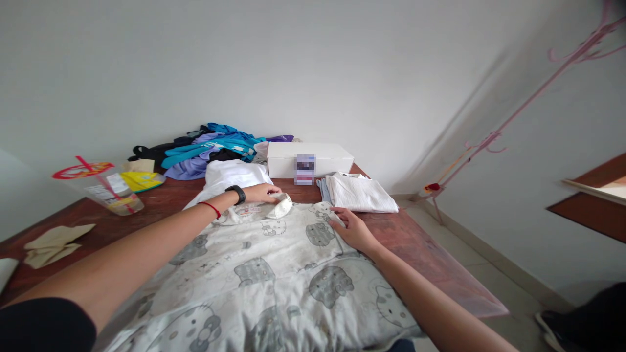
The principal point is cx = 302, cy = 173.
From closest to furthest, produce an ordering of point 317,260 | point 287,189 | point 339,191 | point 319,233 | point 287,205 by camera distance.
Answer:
1. point 317,260
2. point 319,233
3. point 287,205
4. point 339,191
5. point 287,189

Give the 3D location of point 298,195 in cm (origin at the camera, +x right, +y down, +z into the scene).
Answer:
(-1.5, 10.1, 52.6)

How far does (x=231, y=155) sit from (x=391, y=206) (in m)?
0.640

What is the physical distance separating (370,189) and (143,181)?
77.5 centimetres

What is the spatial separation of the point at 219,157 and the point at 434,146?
59.64 inches

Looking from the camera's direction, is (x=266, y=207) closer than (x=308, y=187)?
Yes

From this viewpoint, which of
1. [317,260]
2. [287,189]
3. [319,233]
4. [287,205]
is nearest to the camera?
[317,260]

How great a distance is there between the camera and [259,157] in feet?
2.378

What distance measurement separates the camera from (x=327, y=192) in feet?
1.675

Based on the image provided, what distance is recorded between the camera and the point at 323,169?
596mm

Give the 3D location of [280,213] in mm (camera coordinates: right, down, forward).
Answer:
(-61, 143, 417)

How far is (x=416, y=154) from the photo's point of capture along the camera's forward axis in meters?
1.245

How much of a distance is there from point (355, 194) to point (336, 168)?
18.8cm

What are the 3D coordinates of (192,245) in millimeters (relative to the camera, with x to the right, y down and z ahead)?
(-237, 203, 322)

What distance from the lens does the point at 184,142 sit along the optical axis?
72.5cm

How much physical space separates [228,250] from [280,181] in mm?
329

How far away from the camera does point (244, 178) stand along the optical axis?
1.803 ft

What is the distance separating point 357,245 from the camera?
0.331m

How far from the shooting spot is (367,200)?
1.471 ft

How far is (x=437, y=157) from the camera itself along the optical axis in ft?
4.177

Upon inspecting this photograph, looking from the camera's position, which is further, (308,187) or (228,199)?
(308,187)

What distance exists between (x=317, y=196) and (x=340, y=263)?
0.254 meters

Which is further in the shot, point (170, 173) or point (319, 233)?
point (170, 173)
